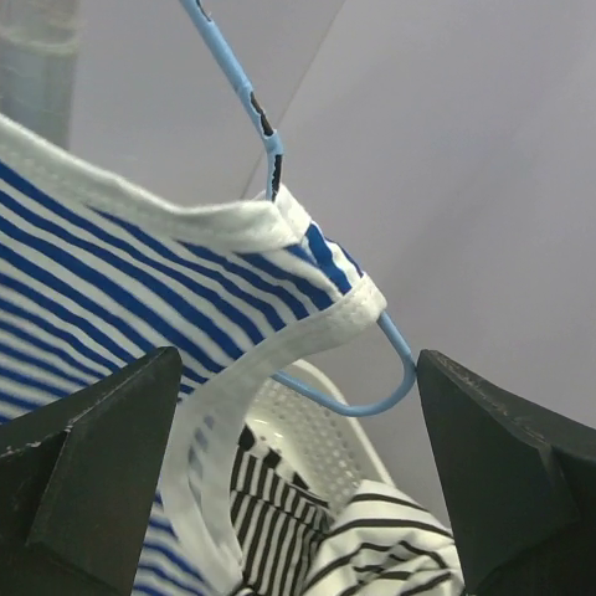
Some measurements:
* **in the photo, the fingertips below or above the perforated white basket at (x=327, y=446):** above
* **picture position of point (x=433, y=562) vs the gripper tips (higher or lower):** lower
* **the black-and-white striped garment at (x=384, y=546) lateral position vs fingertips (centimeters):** right 6
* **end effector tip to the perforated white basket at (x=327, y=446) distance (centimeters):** 36
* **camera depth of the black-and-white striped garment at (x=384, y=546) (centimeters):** 32
